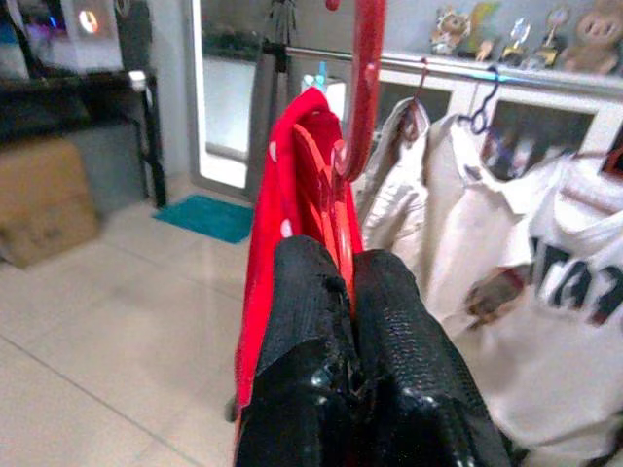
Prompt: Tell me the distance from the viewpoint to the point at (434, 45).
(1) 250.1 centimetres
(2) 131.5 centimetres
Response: (2) 131.5 centimetres

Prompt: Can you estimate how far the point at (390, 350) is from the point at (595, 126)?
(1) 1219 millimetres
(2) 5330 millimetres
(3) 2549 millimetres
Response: (1) 1219 millimetres

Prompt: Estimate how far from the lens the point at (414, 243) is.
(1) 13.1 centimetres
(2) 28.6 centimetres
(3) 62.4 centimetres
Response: (3) 62.4 centimetres

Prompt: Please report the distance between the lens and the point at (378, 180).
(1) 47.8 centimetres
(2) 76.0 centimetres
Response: (2) 76.0 centimetres

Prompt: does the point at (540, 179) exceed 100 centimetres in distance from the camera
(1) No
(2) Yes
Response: (1) No

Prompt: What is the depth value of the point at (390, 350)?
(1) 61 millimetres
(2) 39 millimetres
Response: (1) 61 millimetres

